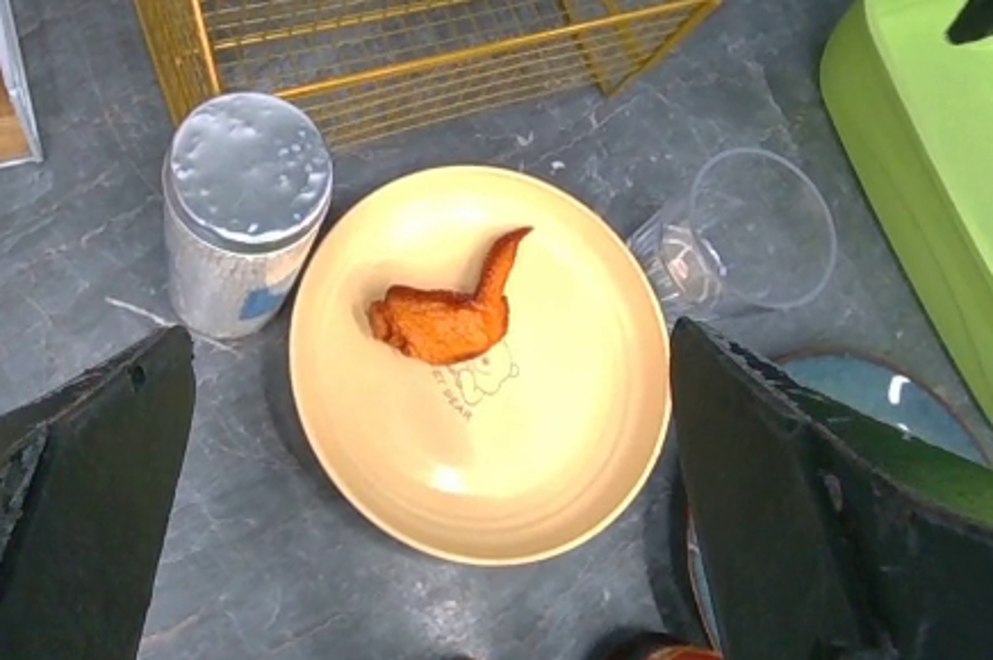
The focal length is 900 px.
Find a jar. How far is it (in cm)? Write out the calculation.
Pixel: (249, 165)
Opposite edges: (167, 216), (324, 216)
Size in the image = 324 - 167 = 157 px
Actual size ≈ 5.4 cm
Depth = focal length * actual size / size in the image = 900 * 5.4 / 157 = 31.0 cm
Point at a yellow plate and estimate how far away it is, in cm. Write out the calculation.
Pixel: (502, 458)
Opposite edges: (479, 169), (479, 563)
Size in the image = 563 - 169 = 394 px
Actual size ≈ 19.8 cm
Depth = focal length * actual size / size in the image = 900 * 19.8 / 394 = 45.2 cm
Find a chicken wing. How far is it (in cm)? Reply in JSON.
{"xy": [431, 324], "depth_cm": 43.8}
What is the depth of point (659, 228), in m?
0.47
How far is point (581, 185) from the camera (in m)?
0.52
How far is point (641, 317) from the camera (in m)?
0.48
